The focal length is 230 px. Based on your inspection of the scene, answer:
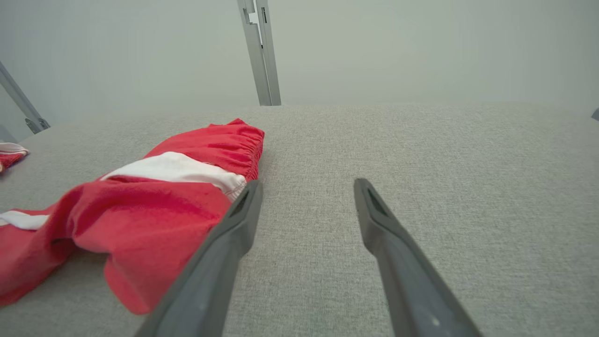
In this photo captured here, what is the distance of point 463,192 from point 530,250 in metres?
0.06

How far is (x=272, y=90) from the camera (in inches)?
28.34

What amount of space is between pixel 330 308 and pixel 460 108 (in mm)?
363

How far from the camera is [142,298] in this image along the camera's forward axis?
0.13m

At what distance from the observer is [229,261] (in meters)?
0.07

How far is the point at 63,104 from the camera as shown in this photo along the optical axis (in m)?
0.85

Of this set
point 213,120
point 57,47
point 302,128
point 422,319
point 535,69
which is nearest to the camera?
point 422,319

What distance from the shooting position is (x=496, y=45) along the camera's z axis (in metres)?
0.56

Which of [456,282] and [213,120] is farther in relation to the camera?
[213,120]

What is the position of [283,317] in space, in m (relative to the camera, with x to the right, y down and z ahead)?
(-0.010, 0.096, 0.147)

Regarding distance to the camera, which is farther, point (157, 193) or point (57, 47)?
point (57, 47)

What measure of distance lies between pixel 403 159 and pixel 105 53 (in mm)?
935

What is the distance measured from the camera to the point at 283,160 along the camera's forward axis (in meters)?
0.27

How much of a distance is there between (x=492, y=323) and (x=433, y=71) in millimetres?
646

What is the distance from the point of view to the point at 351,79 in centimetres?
66.1

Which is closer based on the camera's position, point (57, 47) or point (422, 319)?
point (422, 319)

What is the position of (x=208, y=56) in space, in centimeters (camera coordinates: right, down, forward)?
(-27.0, -32.9, 67.9)

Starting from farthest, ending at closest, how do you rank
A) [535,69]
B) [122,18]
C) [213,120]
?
[122,18] > [535,69] > [213,120]

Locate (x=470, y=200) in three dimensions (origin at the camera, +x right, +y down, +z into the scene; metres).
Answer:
(0.153, 0.029, 0.205)

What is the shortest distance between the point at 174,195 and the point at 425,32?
2.217 feet

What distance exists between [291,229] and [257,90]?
620 mm

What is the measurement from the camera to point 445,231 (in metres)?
0.18

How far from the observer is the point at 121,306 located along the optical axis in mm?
160
